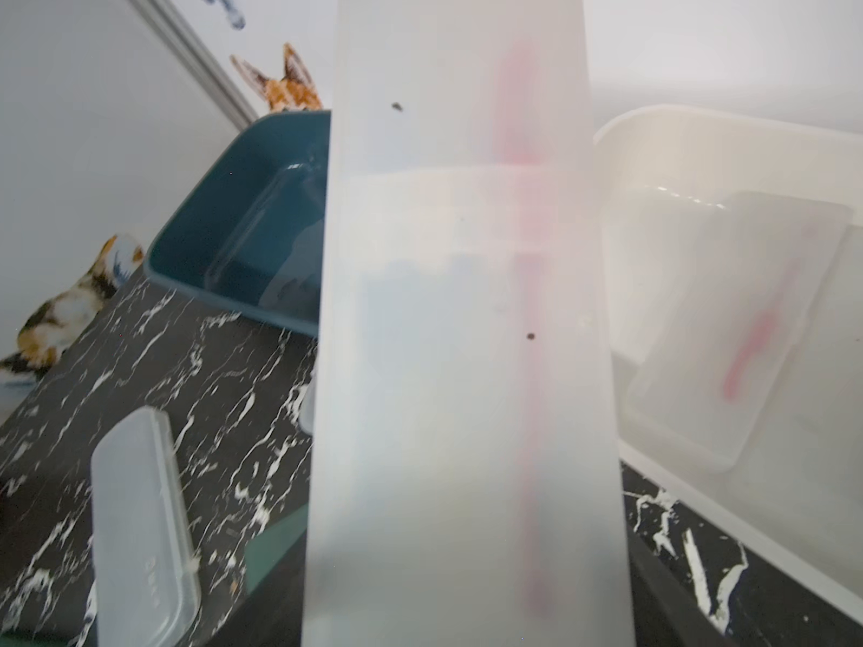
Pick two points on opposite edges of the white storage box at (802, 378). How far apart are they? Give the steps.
Actual size ≈ 26.0 cm
Opposite edges: (802, 126), (802, 582)
Apparent size = 582 − 126 = 456 px
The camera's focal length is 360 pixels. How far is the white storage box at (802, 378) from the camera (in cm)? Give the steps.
Distance = focal length × actual size / apparent size = 360 × 26.0 / 456 = 20.5 cm
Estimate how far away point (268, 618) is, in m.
0.069
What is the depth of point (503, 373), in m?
0.080
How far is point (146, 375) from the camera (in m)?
0.421
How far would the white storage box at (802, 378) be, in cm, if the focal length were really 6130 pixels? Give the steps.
Distance = focal length × actual size / apparent size = 6130 × 26.0 / 456 = 349.5 cm
